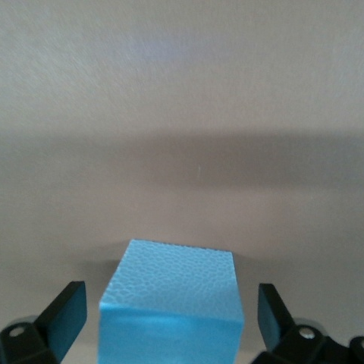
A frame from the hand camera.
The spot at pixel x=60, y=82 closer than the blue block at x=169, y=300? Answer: No
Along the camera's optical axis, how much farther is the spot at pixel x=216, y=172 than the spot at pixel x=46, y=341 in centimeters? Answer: Roughly 4.7 cm
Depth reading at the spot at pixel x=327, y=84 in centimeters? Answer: Roughly 14.7 cm
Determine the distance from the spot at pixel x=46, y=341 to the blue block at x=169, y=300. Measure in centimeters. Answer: Roughly 5.0 cm
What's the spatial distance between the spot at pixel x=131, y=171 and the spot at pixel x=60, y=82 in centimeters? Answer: Roughly 5.8 cm
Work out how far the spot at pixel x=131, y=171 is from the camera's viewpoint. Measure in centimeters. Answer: Roughly 16.2 cm
